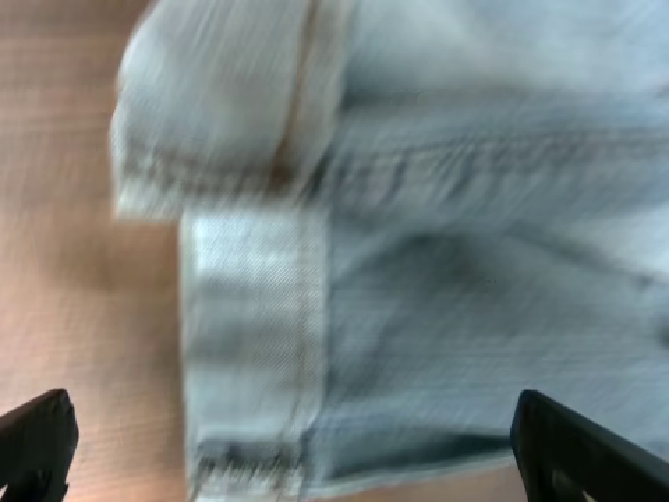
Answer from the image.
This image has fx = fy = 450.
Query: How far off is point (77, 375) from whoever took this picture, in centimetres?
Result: 12.1 cm.
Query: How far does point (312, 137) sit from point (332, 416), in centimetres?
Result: 9.0 cm.
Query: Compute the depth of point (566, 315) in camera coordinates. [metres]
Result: 0.166 m.
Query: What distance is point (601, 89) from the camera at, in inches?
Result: 5.9 in.
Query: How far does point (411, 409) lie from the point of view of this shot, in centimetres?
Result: 15.8 cm.
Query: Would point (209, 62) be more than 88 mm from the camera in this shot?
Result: Yes.
